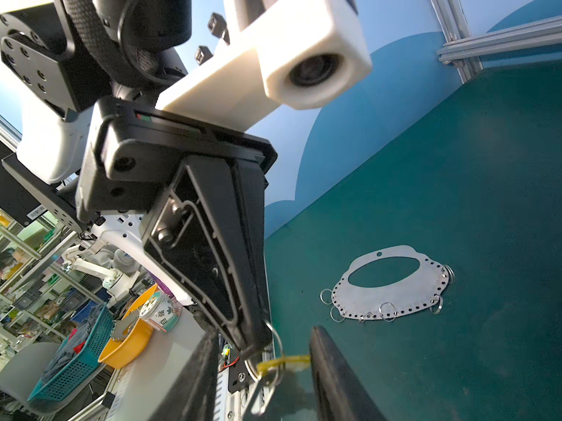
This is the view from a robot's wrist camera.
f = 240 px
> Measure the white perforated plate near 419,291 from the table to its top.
1.5 cm
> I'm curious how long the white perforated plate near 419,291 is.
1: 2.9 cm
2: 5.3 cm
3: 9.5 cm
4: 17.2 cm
4: 17.2 cm
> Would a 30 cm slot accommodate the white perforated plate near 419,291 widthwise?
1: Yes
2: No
1: Yes
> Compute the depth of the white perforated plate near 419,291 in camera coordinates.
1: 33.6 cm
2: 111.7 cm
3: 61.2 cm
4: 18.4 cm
1: 33.6 cm
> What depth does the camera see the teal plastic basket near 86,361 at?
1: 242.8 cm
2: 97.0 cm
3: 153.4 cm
2: 97.0 cm
